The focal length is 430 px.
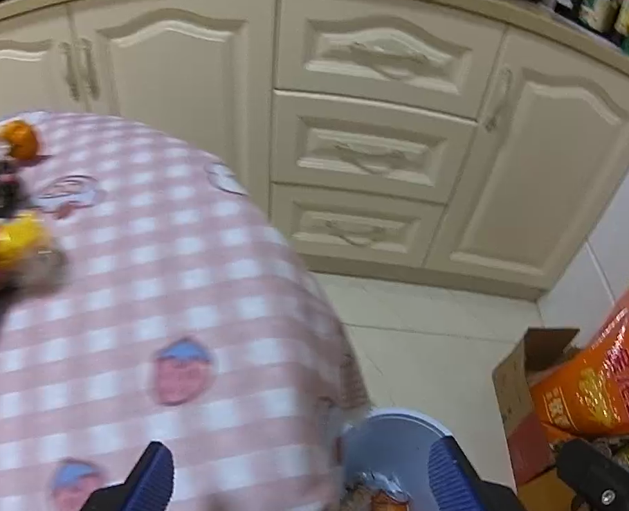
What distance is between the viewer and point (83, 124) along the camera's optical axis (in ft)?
1.019

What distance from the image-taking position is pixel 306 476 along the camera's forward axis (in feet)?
0.476

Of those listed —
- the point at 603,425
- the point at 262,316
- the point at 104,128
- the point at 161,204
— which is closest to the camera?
the point at 262,316

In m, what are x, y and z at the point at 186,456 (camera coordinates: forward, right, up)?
(0.140, -0.048, -0.073)

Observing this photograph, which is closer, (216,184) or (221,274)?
(221,274)

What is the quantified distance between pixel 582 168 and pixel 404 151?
0.423m

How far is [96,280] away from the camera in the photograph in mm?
196

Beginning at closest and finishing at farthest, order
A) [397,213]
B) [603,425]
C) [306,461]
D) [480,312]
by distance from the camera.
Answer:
1. [306,461]
2. [603,425]
3. [397,213]
4. [480,312]

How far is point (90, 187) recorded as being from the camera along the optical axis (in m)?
0.251

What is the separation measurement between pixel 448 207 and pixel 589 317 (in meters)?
0.463

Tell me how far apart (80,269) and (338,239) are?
878 mm

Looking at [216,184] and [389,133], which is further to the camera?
[389,133]

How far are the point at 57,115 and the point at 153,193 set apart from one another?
7.21 inches

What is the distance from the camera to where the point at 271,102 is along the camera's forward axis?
802 mm

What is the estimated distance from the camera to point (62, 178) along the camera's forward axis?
25.7 cm

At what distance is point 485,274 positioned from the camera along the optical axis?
3.635ft

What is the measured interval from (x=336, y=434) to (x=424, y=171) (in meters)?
0.768

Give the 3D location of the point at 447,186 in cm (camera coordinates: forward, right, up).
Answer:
(91.8, 29.5, 16.1)

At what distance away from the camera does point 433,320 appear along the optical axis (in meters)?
1.095

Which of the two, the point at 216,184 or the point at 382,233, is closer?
the point at 216,184

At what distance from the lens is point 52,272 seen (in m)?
0.198

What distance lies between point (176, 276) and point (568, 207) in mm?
997

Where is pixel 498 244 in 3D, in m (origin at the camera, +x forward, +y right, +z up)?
(1.028, 0.471, 0.044)
